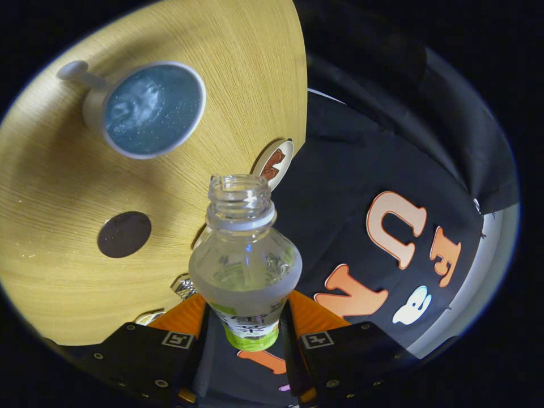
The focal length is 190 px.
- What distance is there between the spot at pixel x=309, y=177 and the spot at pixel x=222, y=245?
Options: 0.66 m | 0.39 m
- 0.66 m
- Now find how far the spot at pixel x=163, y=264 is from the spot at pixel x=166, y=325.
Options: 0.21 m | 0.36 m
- 0.36 m
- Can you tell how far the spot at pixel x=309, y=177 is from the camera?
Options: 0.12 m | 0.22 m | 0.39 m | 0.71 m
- 0.71 m
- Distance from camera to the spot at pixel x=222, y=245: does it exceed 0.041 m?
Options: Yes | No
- Yes
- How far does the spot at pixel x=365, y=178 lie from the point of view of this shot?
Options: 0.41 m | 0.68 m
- 0.68 m
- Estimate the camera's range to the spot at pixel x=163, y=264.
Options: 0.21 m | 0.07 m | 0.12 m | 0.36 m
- 0.36 m
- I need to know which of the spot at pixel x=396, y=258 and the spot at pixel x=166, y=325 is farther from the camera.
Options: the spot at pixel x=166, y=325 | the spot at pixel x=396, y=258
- the spot at pixel x=396, y=258
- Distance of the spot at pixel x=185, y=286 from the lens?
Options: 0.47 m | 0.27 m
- 0.47 m
